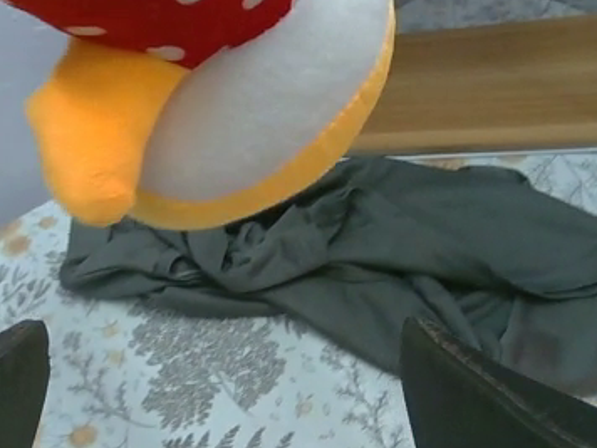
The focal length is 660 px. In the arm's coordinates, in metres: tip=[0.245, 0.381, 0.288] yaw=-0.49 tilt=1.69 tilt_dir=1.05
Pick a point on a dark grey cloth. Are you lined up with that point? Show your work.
Dark grey cloth: at (560, 292)
Where the gripper would land, going straight down: (222, 335)
Offset right in the image ≈ 0.156 m
Offset up in the image ≈ 0.203 m
Image right, in the arm's axes = (cos(yaw), sin(yaw)) = (cos(-0.49), sin(-0.49)) = (0.882, -0.471)
Image up, in the arm's axes = (-sin(yaw), cos(yaw)) = (0.471, 0.882)
Move = offset right * image right + offset up * image up = 0.156 * (0.882, -0.471) + 0.203 * (0.471, 0.882) = (0.233, 0.106) m
Goal = tip + move = (0.245, 0.381) + (0.233, 0.106) = (0.478, 0.487) m
Length of the move = sqrt(0.233^2 + 0.106^2) = 0.256 m
Lined up (within 0.02 m)? 0.256 >= 0.02, so no
